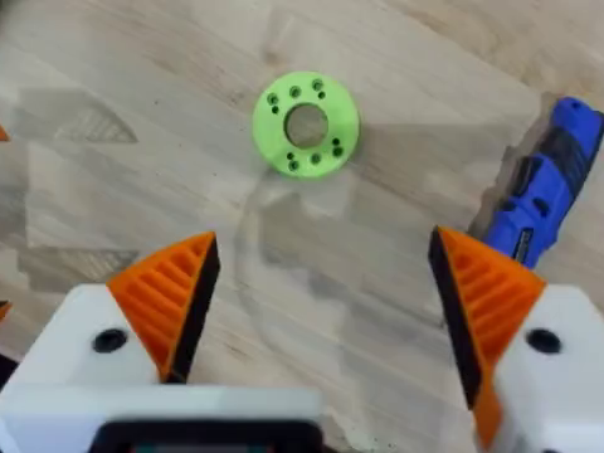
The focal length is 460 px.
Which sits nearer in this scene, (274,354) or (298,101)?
(298,101)

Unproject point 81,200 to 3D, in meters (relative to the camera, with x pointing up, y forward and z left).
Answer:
(0.023, 0.421, 0.200)

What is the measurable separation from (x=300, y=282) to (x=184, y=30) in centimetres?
24.2

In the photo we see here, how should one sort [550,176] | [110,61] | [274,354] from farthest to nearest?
[274,354] → [110,61] → [550,176]

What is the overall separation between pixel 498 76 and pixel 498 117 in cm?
3.5

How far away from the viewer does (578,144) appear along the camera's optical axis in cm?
35.9

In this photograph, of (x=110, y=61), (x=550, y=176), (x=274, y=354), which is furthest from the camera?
(x=274, y=354)

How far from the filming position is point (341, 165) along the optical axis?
40.5 cm

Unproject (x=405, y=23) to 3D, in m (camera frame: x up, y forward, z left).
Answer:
(0.171, 0.383, -0.087)

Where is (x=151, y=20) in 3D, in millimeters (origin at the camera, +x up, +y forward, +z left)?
(175, 390, 127)

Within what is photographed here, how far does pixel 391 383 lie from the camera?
440mm

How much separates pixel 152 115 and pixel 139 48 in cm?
5.7

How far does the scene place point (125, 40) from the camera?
0.394 metres

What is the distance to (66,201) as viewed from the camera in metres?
0.421

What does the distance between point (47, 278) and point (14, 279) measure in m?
0.031

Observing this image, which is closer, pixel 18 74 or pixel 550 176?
pixel 550 176

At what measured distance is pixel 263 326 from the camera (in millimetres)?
435

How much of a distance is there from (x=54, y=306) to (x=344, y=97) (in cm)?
33.0

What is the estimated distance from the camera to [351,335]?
43.3cm

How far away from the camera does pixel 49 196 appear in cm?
42.1

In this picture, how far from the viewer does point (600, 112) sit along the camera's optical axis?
35.7cm

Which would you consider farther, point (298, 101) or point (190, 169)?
point (190, 169)

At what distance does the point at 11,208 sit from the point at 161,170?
0.143 meters
